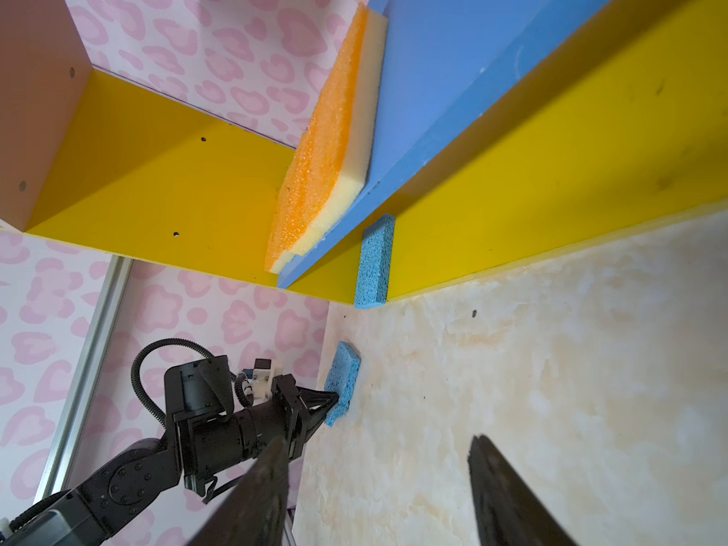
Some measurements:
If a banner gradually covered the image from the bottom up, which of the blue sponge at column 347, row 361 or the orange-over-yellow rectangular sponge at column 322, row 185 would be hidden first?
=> The blue sponge.
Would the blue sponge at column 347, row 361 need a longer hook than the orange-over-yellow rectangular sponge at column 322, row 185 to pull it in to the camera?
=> Yes.
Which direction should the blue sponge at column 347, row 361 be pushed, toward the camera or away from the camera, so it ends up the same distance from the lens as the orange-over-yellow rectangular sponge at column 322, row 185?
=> Toward the camera.
